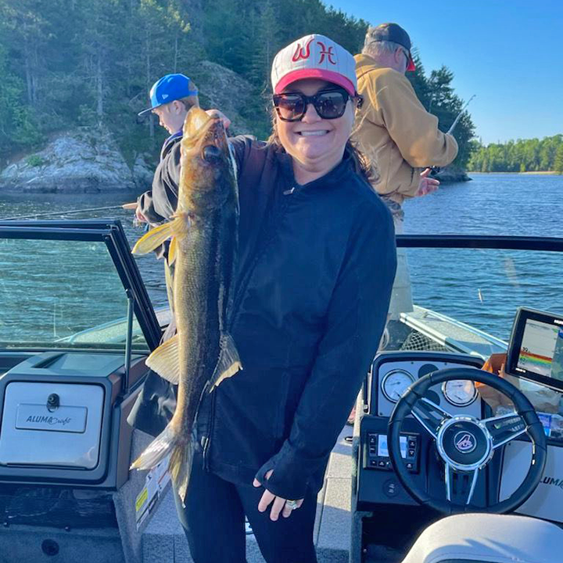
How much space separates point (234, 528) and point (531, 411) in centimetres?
118

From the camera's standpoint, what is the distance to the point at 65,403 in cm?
255

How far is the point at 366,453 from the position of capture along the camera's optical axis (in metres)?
2.50

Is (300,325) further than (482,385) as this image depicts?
No

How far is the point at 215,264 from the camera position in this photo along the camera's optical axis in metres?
1.73

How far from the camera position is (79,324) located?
3102 millimetres

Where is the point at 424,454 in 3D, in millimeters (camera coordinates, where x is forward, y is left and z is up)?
(2387, -592, -714)

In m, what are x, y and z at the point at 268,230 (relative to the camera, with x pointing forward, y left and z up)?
(1.79, 0.04, 0.16)

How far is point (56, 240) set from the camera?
265cm

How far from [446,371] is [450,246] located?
3.77 ft

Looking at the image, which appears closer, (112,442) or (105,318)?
(112,442)

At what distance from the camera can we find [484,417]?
99.8 inches

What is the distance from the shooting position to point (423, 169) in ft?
13.7

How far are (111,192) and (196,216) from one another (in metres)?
52.8

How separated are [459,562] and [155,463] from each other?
1039mm

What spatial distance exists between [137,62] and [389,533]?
226ft

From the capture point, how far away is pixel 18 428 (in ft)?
8.29

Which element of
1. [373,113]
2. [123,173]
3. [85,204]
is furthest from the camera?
[123,173]

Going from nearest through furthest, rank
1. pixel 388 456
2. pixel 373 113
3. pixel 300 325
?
pixel 300 325 → pixel 388 456 → pixel 373 113

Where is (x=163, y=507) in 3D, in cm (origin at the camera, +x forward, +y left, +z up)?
(301, 62, -118)

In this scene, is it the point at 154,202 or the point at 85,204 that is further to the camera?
the point at 85,204

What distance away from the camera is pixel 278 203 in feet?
5.92

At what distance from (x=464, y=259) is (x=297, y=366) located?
184 cm
